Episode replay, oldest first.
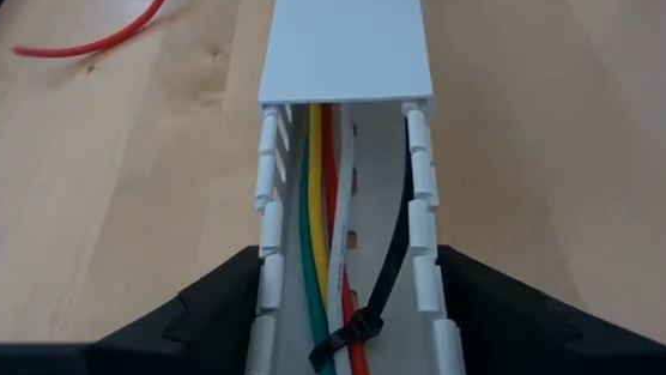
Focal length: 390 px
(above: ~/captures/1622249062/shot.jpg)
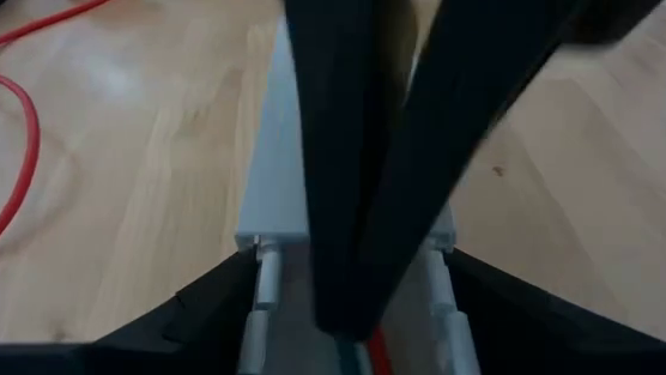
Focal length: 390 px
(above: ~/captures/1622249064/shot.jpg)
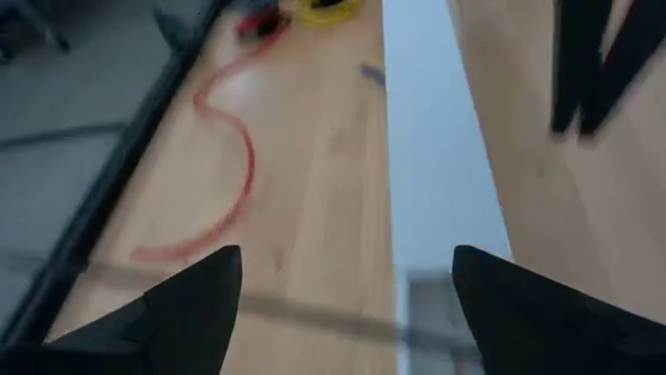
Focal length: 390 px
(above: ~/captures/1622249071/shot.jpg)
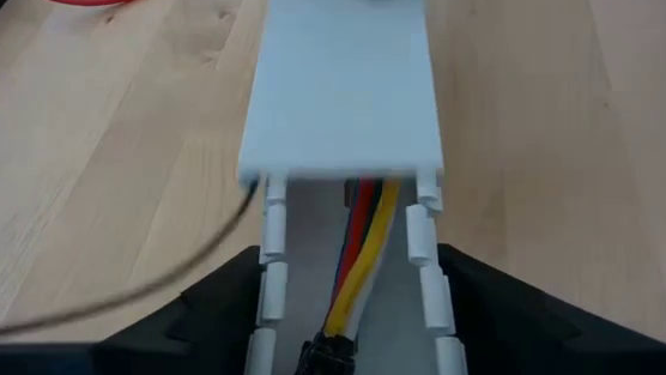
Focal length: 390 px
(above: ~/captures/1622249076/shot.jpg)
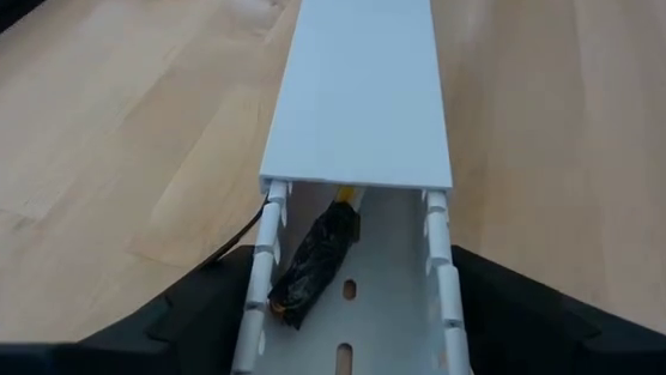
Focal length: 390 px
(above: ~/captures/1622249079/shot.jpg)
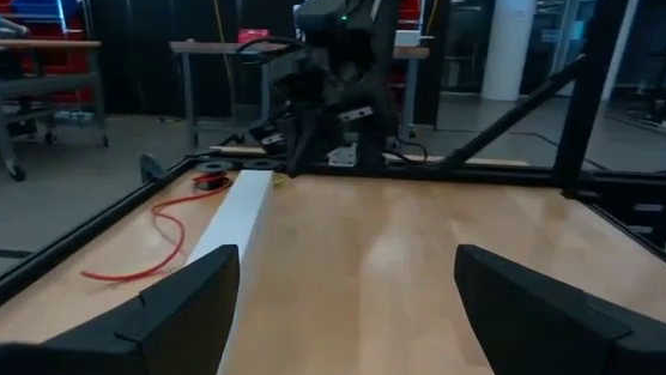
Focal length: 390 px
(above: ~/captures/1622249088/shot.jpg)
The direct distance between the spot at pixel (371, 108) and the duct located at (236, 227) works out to 203 millimeters.
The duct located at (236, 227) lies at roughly 424 millimeters from the camera.
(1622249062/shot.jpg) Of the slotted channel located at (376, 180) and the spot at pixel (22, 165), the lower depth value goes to the slotted channel located at (376, 180).
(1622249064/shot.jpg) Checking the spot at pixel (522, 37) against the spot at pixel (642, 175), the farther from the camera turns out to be the spot at pixel (642, 175).
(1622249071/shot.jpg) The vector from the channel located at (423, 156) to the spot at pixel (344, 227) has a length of 73 millimeters.
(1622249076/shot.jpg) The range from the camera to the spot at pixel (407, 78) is 109 millimeters.
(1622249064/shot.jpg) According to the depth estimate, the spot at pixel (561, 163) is 166 millimeters from the camera.
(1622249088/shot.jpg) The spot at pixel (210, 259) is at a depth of 93 millimeters.
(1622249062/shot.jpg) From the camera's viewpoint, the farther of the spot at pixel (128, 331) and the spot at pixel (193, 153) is the spot at pixel (193, 153).
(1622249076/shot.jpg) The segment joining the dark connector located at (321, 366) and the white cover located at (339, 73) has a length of 76 millimeters.
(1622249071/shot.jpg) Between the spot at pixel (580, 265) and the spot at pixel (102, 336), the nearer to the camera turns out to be the spot at pixel (102, 336).
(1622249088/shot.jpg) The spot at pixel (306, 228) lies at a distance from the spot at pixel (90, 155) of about 3455 millimeters.
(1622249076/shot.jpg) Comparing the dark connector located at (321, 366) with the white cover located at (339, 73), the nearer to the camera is the dark connector.
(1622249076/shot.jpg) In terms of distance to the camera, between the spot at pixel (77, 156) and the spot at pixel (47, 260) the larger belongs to the spot at pixel (77, 156).
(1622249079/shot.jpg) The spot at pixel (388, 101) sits 112 millimeters from the camera.
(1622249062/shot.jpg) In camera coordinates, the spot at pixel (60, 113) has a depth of 194 millimeters.
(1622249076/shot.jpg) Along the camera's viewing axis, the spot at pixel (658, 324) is 115 millimeters out.
